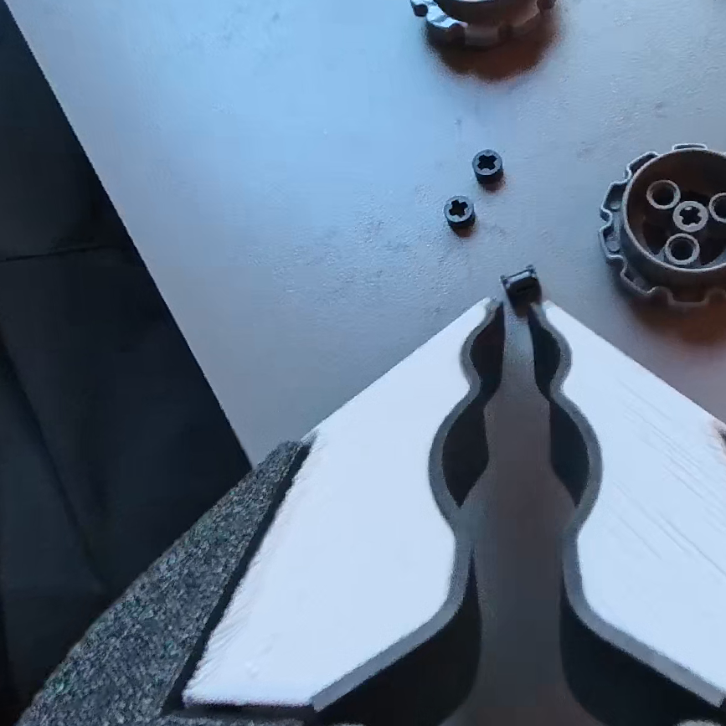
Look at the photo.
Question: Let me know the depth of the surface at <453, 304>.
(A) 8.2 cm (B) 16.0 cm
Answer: (B) 16.0 cm

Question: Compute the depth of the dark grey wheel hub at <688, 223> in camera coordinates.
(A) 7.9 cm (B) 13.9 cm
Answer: (B) 13.9 cm

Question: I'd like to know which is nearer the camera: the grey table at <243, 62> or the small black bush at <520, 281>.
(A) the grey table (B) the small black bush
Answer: (B) the small black bush

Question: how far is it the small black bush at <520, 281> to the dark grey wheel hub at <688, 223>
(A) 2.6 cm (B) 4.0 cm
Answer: (B) 4.0 cm

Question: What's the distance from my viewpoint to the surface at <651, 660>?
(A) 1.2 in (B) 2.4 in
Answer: (B) 2.4 in

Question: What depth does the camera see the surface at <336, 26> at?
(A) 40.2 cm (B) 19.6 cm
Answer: (B) 19.6 cm

